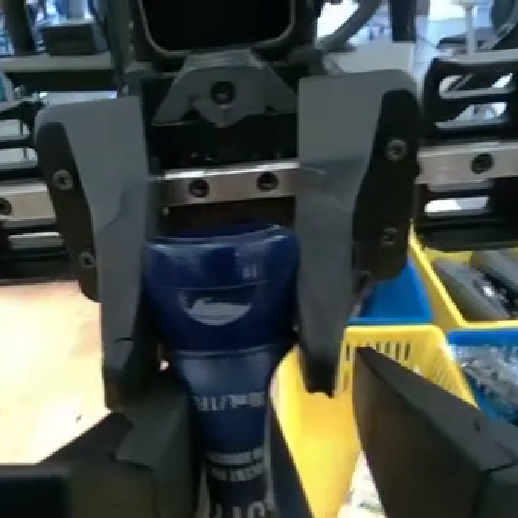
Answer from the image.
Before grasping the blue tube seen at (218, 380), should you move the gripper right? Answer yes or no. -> no
